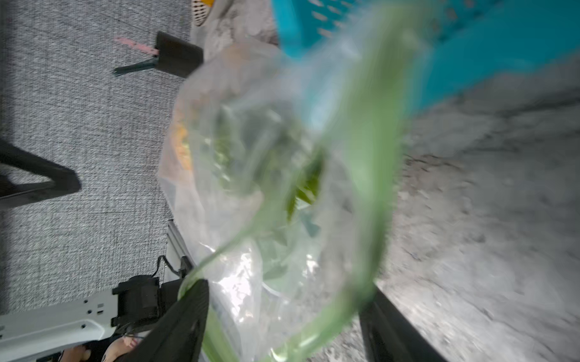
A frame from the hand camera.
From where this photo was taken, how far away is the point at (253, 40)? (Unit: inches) Roughly 13.4 in from the viewpoint.
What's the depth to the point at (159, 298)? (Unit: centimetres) Close to 43.1 cm.
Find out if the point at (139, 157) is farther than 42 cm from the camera yes
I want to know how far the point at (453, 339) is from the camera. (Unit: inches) It's roughly 5.5 in from the lens.
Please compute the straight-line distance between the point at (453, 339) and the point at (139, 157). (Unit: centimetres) I get 78.5 cm.
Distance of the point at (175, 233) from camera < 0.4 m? no
